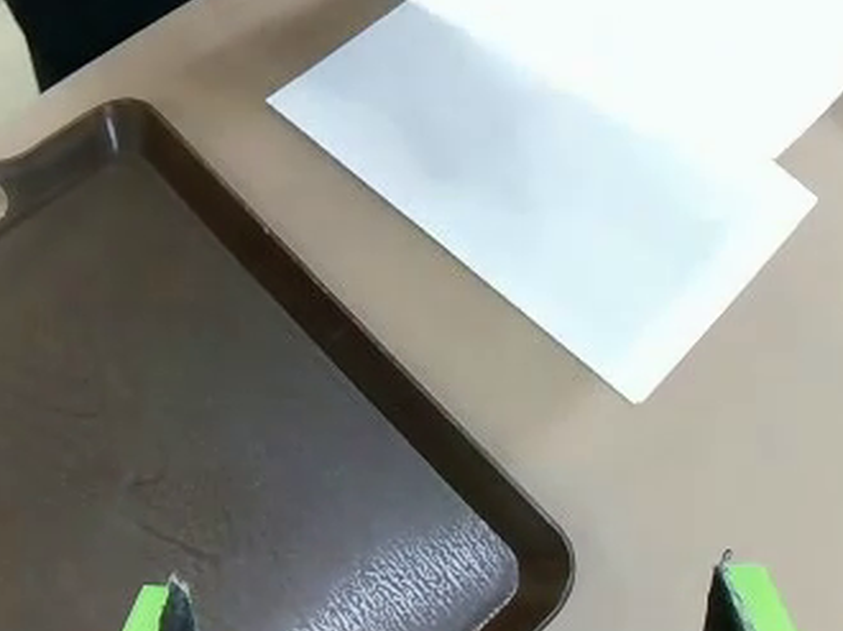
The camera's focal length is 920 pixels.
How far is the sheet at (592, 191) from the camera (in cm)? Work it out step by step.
Physical span ~ 29.6 cm
Edge pixels: (384, 21), (728, 303)
Span in pixels = sqrt((728 - 384)**2 + (303 - 21)**2) = 445 px
Distance from the camera = focal length * physical span / span in pixels = 920 * 29.6 / 445 = 61.2 cm
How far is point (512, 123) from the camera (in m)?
0.589
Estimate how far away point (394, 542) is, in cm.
45.7
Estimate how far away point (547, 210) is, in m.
0.561
